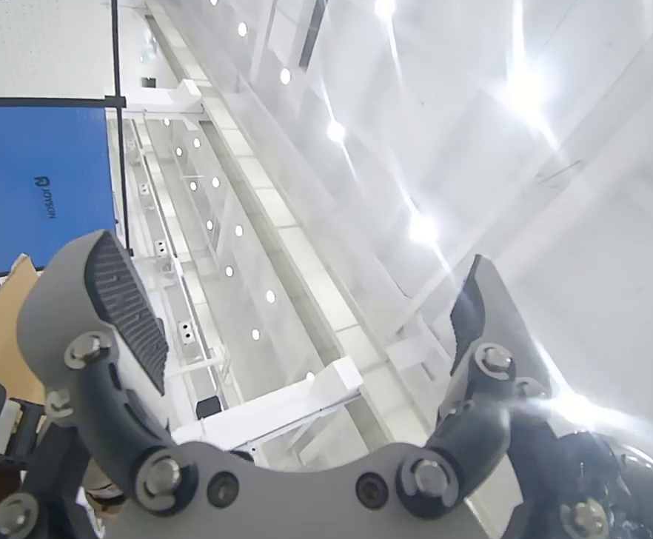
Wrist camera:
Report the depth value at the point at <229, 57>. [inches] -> about 288.6 inches
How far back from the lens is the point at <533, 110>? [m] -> about 3.799 metres
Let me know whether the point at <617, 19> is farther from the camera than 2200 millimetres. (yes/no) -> yes
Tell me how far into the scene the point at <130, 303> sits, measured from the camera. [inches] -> about 3.8 inches
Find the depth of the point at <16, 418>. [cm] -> about 24.7 centimetres
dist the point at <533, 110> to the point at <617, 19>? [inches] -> about 41.6 inches
